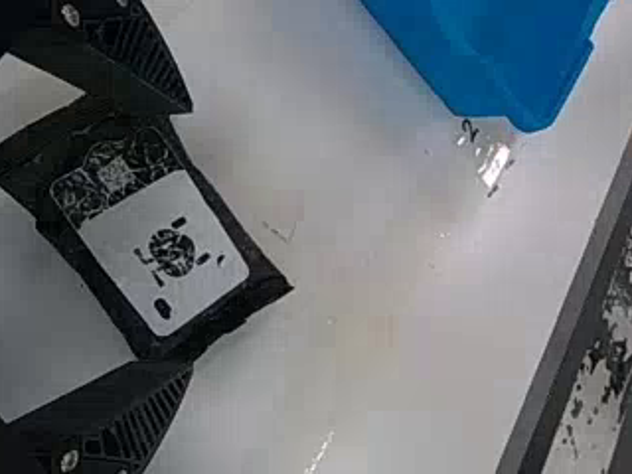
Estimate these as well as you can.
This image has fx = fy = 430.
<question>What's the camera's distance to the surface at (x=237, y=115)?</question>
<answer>~26.9 centimeters</answer>
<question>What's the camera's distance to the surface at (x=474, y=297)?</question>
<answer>~34.6 centimeters</answer>
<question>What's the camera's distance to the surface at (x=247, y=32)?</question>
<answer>~27.5 centimeters</answer>
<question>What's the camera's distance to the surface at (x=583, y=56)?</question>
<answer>~31.4 centimeters</answer>
